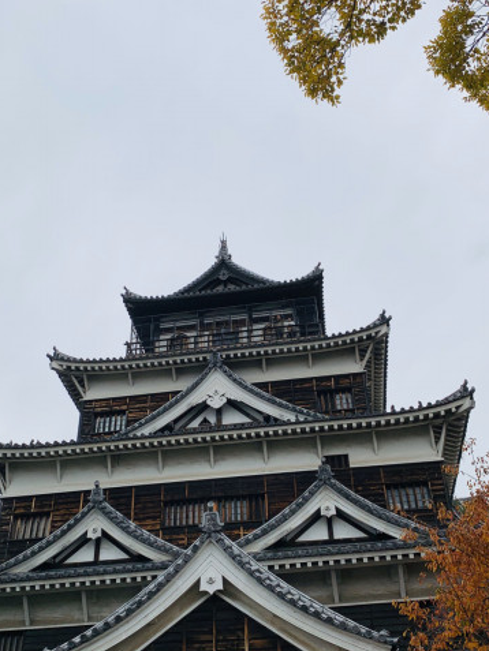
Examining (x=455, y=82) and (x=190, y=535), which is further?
(x=190, y=535)

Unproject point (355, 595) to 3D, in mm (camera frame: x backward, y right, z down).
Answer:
(-17811, 2834, 6890)

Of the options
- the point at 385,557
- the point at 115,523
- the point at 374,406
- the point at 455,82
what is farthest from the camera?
the point at 374,406

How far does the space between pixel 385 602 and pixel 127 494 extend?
9.99 meters

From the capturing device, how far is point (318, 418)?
2372cm

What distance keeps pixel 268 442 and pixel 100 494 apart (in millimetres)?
6135

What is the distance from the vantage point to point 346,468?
923 inches

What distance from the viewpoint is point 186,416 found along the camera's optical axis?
25977mm

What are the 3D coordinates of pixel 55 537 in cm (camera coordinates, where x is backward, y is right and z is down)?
(-2043, -560, 627)

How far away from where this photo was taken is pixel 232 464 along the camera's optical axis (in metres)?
23.9

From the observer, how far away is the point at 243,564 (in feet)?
43.6

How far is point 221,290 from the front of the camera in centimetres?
3292

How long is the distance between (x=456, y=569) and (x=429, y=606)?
6.96ft

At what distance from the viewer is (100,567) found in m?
19.4

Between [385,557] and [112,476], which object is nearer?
[385,557]

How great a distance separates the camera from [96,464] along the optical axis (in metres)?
24.7

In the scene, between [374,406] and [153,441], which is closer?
[153,441]

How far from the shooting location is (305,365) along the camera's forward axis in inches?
1116

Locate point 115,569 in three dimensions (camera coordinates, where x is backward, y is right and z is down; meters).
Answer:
(-18.20, -3.40, 6.45)

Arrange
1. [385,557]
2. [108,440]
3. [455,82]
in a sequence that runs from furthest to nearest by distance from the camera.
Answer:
[108,440], [385,557], [455,82]

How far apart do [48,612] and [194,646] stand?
745cm

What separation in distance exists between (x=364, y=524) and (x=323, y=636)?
6.93 meters

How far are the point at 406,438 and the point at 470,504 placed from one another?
417cm
